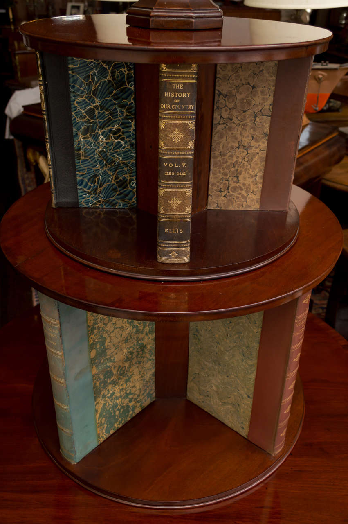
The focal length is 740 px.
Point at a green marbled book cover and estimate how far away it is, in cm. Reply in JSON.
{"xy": [120, 369], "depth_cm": 134.0}
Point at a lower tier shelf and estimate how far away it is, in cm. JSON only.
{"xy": [166, 453], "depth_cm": 131.5}
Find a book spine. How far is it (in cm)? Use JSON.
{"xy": [176, 160], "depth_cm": 102.3}
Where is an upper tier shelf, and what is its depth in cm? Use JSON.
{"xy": [173, 43], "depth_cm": 95.1}
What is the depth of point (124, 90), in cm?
114.8
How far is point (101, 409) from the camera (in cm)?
130.9
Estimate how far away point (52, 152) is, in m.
1.176
